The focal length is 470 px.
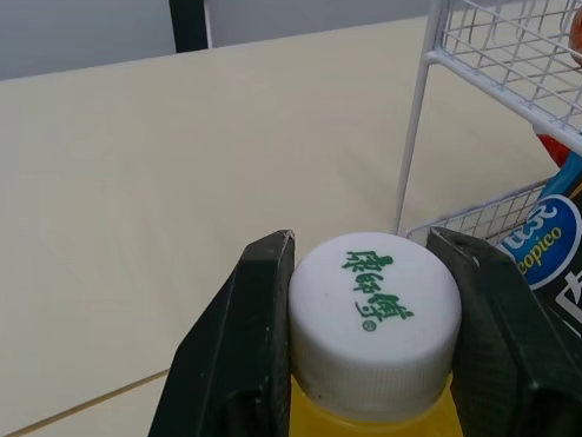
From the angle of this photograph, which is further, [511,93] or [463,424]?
[511,93]

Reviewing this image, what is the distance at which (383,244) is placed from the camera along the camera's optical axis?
8.5 centimetres

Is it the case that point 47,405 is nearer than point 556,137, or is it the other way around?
point 556,137

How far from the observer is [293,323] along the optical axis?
0.079m

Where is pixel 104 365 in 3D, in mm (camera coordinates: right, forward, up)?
(-88, 228, -70)

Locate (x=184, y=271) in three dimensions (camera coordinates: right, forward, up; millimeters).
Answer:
(-61, 272, -30)

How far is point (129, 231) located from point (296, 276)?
23.5 centimetres

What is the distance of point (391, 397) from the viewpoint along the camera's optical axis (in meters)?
0.073

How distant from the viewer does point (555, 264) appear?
18.4cm

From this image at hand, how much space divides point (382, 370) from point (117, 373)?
18.9 cm

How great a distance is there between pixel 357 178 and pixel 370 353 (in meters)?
0.276

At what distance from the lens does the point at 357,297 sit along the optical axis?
77 millimetres

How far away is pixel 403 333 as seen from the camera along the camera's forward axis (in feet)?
0.235

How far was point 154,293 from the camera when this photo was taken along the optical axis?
0.260 meters

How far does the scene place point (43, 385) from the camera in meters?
0.221

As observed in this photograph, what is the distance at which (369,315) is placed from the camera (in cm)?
7.5

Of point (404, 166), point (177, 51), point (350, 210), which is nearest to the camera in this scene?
point (404, 166)

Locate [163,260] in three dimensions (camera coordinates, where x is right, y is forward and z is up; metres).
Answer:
(-0.074, 0.278, -0.025)

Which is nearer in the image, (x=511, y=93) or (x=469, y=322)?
(x=469, y=322)

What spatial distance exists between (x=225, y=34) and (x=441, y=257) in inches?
27.23

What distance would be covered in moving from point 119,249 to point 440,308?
0.804 ft

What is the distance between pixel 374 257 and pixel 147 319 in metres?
0.192

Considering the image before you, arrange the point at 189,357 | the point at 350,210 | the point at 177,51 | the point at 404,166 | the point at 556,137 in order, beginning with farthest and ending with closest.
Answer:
the point at 177,51 > the point at 350,210 > the point at 404,166 > the point at 556,137 > the point at 189,357
